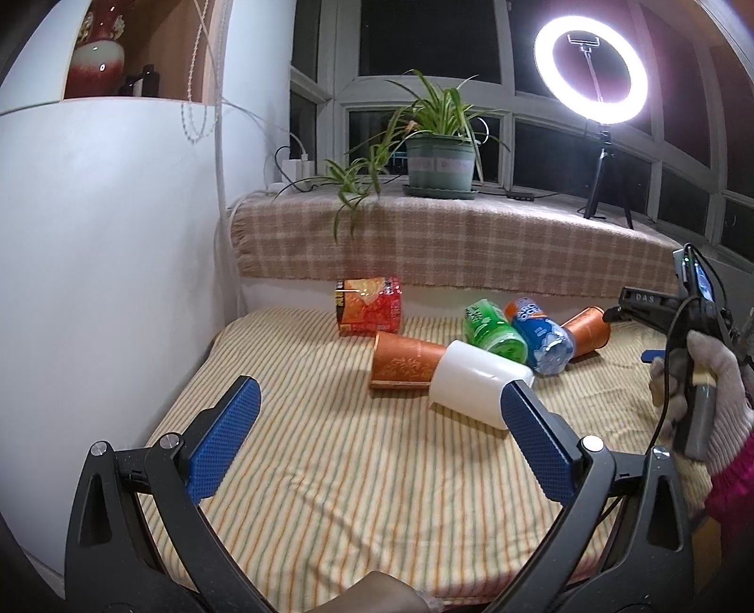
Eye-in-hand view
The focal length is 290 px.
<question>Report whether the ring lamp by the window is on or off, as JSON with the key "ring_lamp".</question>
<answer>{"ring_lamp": "on"}</answer>
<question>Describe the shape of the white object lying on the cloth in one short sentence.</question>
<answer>It is roughly cylindrical.</answer>
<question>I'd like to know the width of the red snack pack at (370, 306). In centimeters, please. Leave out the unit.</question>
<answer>9.4</answer>
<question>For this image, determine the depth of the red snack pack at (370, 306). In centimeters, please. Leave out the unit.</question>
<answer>41.2</answer>
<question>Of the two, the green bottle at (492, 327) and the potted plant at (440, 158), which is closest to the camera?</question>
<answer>green bottle</answer>
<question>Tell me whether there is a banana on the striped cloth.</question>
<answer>No, there isn't.</answer>
